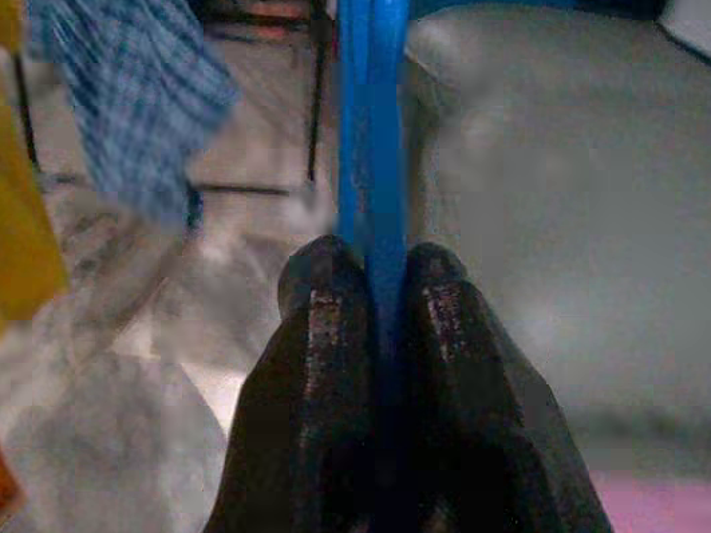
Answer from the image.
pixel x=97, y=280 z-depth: 36.9 inches.
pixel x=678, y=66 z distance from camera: 17.5 inches.
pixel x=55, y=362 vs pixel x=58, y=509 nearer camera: Pixel x=58, y=509.
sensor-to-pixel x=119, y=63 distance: 19.7 inches.
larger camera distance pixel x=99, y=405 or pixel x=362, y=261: Pixel x=99, y=405.
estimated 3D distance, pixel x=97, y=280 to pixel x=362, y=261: 38.0 inches.
